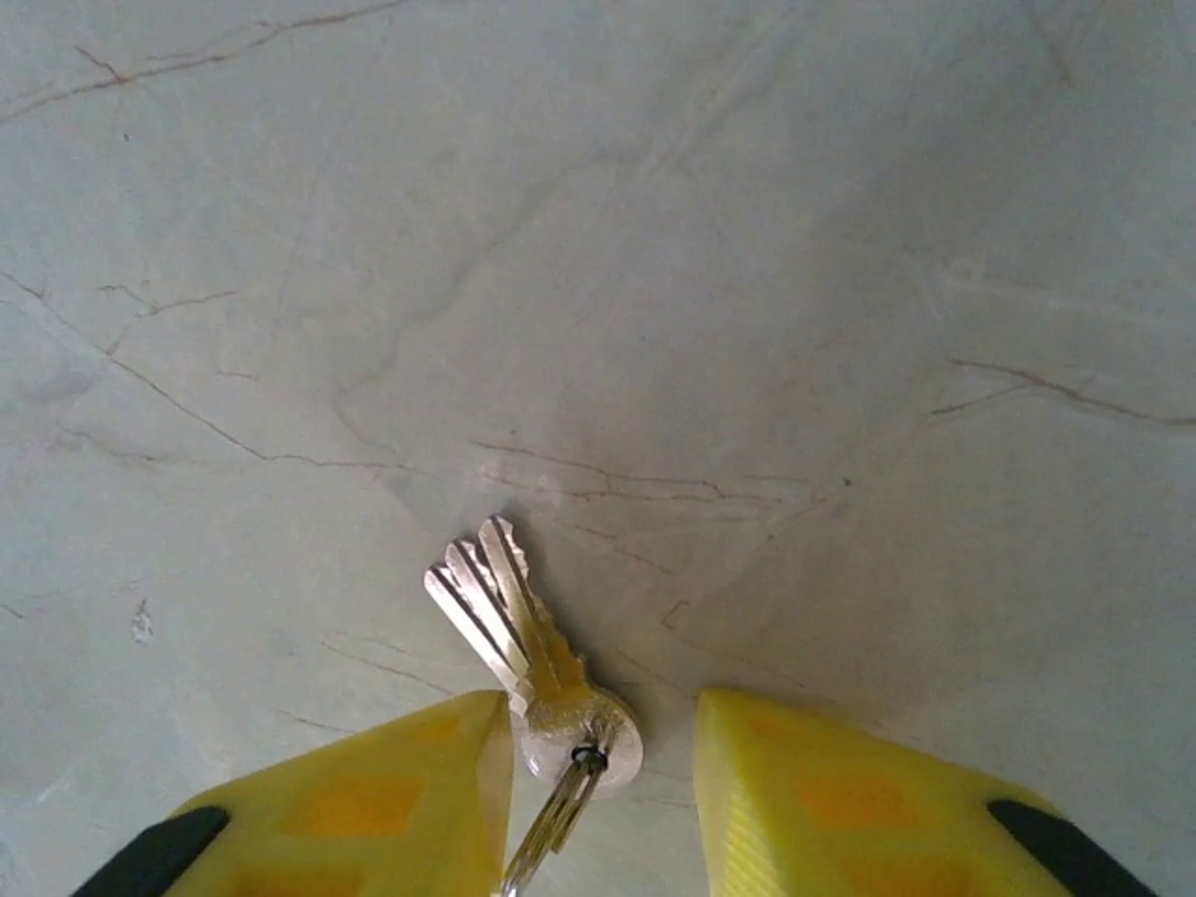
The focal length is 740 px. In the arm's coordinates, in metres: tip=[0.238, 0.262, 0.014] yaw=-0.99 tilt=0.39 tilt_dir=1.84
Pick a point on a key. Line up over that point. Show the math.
Key: pixel (509, 623)
Going straight down, the gripper lands at: (610, 710)
Error right in the picture ≈ -0.015 m
Error up in the picture ≈ 0.010 m
Picture right, in the arm's axes = (cos(yaw), sin(yaw)) = (cos(-0.99), sin(-0.99)) = (0.549, -0.836)
Picture up, in the arm's axes = (-sin(yaw), cos(yaw)) = (0.836, 0.549)
Move = error right × picture right + error up × picture up = -0.015 × (0.549, -0.836) + 0.010 × (0.836, 0.549) = (0.000, 0.018) m
Goal = tip + move = (0.238, 0.262) + (0.000, 0.018) = (0.238, 0.280) m
Length of the move = √(0.000² + 0.018²) = 0.018 m
Lined up already (within 0.02 m)? 0.018 < 0.02, so yes
